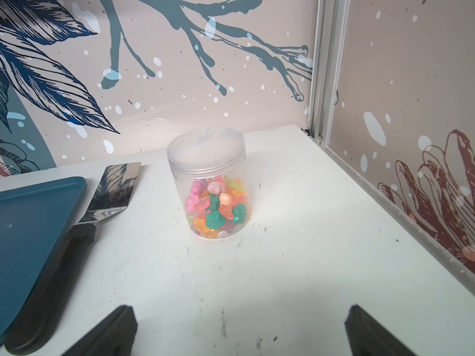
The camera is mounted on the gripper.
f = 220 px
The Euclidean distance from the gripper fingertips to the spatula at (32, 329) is 21.3 centimetres.
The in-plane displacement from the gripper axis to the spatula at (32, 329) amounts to 18.1 centimetres left and 9.8 centimetres down.
